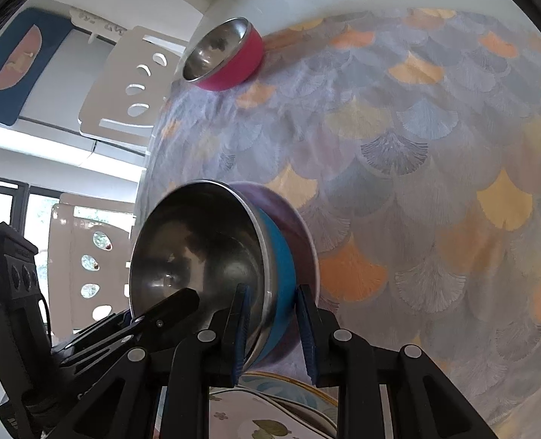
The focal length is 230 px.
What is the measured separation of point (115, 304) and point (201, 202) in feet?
1.528

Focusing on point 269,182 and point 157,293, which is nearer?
point 157,293

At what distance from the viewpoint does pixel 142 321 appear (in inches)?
4.78

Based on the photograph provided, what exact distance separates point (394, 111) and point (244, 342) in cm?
20.8

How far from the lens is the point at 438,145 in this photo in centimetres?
14.5

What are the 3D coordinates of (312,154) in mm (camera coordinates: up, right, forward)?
(60, 39, 208)

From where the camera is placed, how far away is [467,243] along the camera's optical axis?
12.3cm

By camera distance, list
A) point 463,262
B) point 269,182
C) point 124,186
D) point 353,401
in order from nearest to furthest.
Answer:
point 353,401 < point 463,262 < point 269,182 < point 124,186

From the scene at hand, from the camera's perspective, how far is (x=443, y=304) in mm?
125

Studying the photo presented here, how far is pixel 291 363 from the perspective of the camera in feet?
0.612

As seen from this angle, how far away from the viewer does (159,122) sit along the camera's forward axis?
406 mm

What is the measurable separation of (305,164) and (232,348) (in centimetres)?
17.5

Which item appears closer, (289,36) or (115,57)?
(289,36)

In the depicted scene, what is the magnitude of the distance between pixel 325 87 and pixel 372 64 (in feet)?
0.195

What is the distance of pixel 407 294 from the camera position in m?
0.142

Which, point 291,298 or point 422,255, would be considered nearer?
point 291,298

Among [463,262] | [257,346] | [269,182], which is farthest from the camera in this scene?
[269,182]

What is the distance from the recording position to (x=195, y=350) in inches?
2.60

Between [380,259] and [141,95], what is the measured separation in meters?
0.595

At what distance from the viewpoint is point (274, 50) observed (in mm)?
263

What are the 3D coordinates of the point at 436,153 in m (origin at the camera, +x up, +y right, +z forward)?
(0.054, 0.131, 0.146)

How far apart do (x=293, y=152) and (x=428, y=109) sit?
0.137 meters

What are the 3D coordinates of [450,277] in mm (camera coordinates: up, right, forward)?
(-39, 127, 125)
